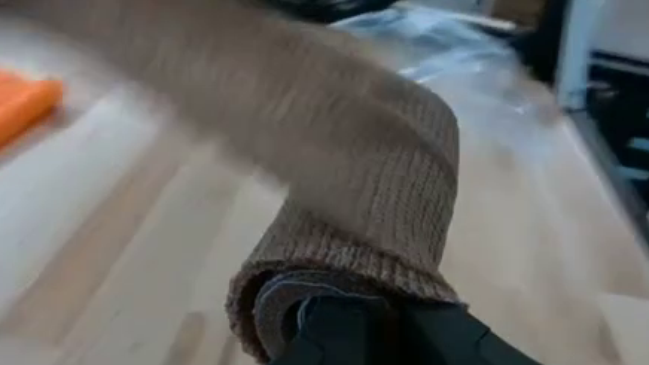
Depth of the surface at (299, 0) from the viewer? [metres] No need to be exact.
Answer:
0.60
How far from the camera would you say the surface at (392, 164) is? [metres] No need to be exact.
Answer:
0.11
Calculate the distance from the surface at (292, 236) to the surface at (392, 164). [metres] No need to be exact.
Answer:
0.03
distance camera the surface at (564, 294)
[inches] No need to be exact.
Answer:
11
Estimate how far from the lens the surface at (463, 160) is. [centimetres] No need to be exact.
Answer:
39
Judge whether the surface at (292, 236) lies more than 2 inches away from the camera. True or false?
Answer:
True.
